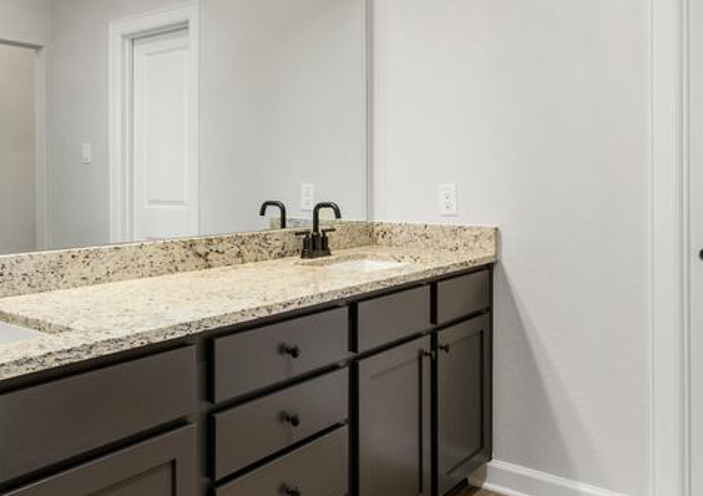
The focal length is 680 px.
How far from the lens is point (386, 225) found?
292 cm

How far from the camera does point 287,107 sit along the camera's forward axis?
2590mm

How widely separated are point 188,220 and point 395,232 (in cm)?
100

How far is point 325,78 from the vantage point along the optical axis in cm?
274

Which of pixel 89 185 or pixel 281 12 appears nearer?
pixel 89 185

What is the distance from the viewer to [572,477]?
2.60 m

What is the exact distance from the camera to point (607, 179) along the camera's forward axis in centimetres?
243

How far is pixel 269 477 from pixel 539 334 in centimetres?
134

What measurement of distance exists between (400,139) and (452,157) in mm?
243

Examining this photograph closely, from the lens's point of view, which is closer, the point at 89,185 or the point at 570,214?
the point at 89,185

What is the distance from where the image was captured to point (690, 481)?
8.04 ft

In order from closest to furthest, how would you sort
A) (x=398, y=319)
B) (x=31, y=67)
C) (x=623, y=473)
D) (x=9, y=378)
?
1. (x=9, y=378)
2. (x=31, y=67)
3. (x=398, y=319)
4. (x=623, y=473)

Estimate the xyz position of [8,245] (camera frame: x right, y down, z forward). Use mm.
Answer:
(-875, -5, 1646)

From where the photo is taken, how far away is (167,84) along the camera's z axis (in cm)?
212

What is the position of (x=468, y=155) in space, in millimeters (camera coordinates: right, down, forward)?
(444, -365, 2687)

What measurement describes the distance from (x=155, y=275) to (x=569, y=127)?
152 cm

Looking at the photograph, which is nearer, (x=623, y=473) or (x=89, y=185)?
(x=89, y=185)

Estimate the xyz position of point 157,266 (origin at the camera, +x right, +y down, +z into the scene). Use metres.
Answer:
(-0.60, 0.05, 2.05)

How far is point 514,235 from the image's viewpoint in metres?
2.63

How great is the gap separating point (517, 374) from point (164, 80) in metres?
1.68

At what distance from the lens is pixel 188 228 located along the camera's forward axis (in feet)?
7.22

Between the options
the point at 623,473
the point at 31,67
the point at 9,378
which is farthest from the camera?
the point at 623,473

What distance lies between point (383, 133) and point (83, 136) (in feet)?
4.51
